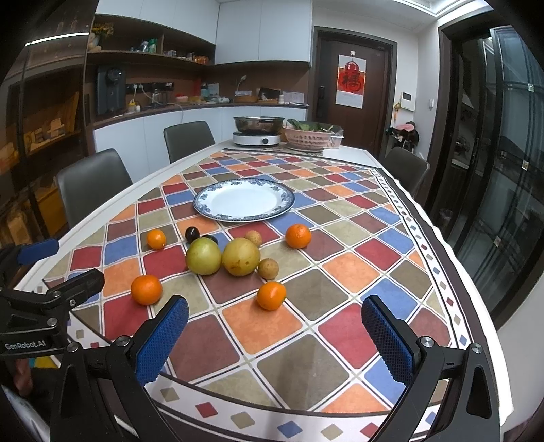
how much behind point (x=265, y=383) is point (x=391, y=135)
Answer:
~174 cm
State how much farther from the camera point (x=249, y=89) is than point (x=302, y=316).
Answer:
~175 cm
Could you work out the distance between point (x=385, y=96) and point (x=249, y=89)?
Answer:
~160 cm
camera-to-point (x=385, y=96) minus camera-to-point (x=196, y=400)?
Answer:
~169 cm
Tell me the distance from the viewpoint to point (x=355, y=81).
Answer:
~184 cm
